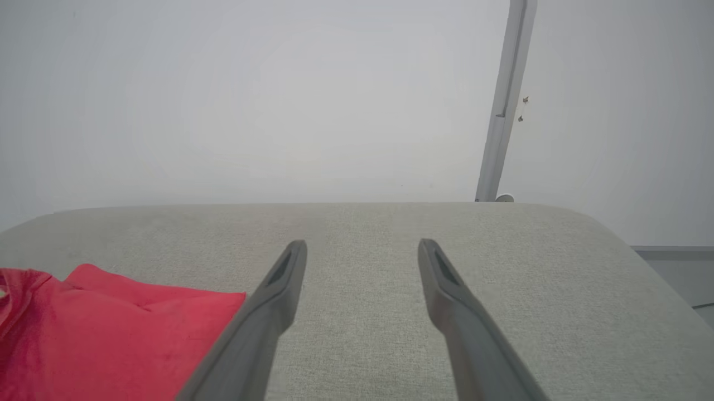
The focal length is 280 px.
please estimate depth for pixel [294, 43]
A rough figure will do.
520 millimetres
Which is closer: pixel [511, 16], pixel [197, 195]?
Pixel [511, 16]
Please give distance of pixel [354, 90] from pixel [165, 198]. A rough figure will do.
548 millimetres
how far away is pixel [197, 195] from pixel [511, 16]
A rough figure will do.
777 millimetres
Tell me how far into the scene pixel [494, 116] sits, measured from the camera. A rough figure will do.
594 millimetres
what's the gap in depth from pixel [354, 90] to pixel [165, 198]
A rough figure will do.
142 millimetres
